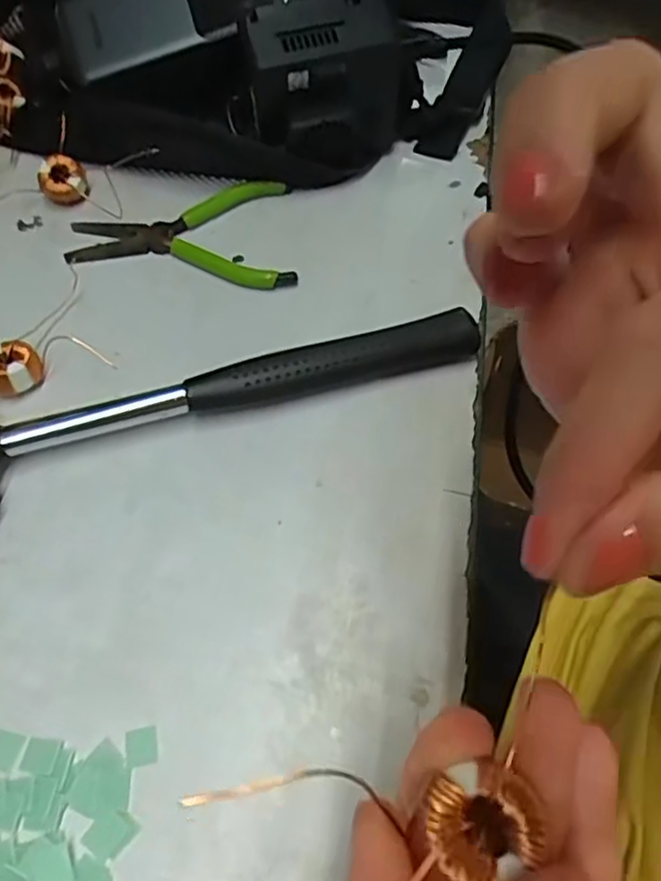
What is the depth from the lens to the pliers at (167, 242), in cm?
36.2
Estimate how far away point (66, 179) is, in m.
0.36
